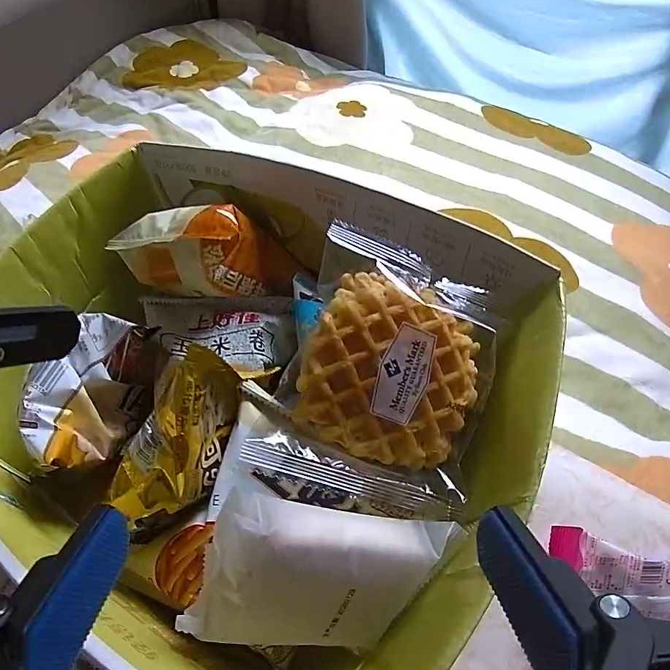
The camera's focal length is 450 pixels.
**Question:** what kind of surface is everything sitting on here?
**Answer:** striped, floral-patterned fabric

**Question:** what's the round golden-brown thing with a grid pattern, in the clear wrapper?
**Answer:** a waffle

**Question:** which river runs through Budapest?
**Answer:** The Danube runs through Budapest.

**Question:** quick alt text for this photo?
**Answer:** An open green box of assorted packaged snacks on patterned fabric, seen between two gripper fingers.

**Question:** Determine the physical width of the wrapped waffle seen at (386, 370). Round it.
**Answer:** About 3 inches, judging by the image.

